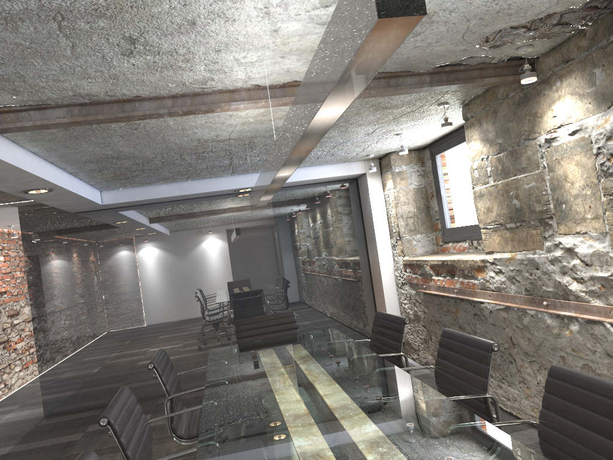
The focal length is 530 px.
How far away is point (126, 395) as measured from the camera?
223cm

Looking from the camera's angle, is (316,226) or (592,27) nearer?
(592,27)

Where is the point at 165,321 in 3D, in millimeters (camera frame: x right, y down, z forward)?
(-1490, 971, 5612)

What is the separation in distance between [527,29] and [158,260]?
430 cm

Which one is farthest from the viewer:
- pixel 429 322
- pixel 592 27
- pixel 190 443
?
pixel 429 322

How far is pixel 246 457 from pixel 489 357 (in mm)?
1065

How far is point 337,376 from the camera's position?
8.12 feet

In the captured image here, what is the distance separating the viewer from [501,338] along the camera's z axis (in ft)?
11.7

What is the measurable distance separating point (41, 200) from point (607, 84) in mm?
4101

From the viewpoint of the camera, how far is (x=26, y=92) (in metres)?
2.28

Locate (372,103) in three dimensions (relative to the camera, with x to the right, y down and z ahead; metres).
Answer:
(0.41, -0.79, 3.31)

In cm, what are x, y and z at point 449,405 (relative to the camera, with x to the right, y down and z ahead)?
(50, 61, 186)

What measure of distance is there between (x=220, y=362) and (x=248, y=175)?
8.52 feet

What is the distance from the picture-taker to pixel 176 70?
2.27 meters

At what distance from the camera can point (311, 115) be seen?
1267 mm

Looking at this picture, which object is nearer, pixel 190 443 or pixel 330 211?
pixel 190 443

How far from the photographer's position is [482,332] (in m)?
3.83

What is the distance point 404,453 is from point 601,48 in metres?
1.98

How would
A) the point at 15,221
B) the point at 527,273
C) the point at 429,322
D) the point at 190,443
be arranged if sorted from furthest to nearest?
the point at 15,221 → the point at 429,322 → the point at 527,273 → the point at 190,443

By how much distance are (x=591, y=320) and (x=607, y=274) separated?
288 mm

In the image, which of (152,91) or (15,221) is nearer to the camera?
(152,91)

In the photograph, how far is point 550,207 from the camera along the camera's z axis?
287cm

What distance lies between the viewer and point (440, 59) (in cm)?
262
